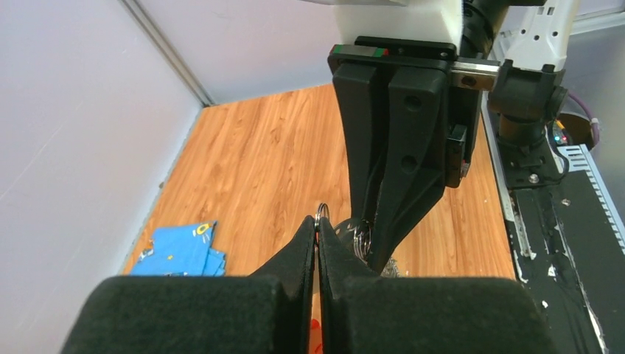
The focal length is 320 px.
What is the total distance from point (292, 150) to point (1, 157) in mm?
492

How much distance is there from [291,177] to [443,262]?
0.329 metres

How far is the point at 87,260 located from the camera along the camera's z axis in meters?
0.613

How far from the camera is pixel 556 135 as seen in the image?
50.9 cm

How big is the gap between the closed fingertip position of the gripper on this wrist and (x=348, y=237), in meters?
0.034

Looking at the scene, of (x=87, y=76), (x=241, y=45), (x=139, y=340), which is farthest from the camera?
(x=241, y=45)

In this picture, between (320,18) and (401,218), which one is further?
(320,18)

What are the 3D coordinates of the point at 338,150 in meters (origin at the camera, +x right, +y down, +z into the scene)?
(0.042, -0.061, 0.650)

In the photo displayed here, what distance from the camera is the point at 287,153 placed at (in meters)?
0.694

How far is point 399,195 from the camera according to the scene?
16.5 centimetres

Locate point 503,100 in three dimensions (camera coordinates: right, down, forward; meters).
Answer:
(0.253, -0.109, 0.432)

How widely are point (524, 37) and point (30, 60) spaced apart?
0.785m

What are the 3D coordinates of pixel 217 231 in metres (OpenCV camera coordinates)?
(-0.200, 0.101, 0.629)

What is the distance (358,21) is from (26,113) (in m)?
0.655

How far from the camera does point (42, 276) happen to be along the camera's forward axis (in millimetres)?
543

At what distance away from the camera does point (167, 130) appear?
83.2 cm

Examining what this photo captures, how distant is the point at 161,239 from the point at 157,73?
0.439 m

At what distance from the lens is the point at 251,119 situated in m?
0.816

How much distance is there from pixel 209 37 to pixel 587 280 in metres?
0.879

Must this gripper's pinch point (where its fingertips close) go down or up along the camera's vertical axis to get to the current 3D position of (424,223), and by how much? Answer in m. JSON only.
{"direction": "down", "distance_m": 0.048}

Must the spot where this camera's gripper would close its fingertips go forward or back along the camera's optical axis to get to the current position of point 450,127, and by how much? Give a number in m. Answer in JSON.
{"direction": "forward", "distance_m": 0.019}

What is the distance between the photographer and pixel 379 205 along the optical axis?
17.2cm

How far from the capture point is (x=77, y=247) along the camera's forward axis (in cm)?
60.0

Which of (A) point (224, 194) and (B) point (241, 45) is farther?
(B) point (241, 45)

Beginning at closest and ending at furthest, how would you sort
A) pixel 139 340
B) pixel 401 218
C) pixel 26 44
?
pixel 139 340, pixel 401 218, pixel 26 44

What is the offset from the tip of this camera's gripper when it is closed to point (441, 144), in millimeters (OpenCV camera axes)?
(64, -37, 14)
